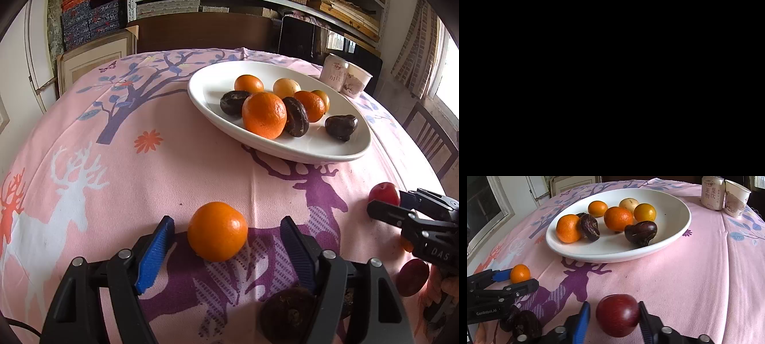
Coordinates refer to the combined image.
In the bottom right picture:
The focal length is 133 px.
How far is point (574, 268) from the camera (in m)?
0.182
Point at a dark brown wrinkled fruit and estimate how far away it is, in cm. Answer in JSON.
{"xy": [527, 326], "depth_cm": 11.3}
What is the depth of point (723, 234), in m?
0.170
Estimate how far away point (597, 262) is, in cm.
14.6
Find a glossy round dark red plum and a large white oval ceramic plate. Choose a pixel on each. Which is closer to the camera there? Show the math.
Glossy round dark red plum: pixel (618, 315), depth ≈ 9.6 cm
Large white oval ceramic plate: pixel (676, 210), depth ≈ 20.7 cm
Comparison: 9.6 < 20.7
Closer: glossy round dark red plum
